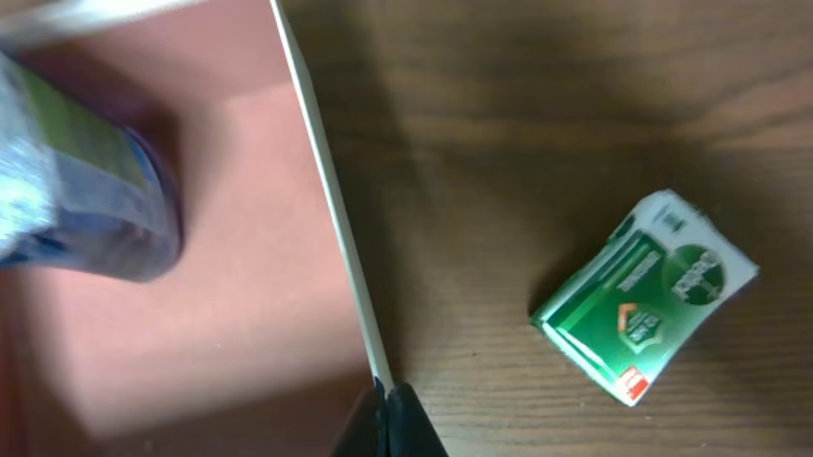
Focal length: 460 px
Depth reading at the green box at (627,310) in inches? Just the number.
8.0

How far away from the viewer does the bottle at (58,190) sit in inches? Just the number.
5.9

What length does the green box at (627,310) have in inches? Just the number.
3.5

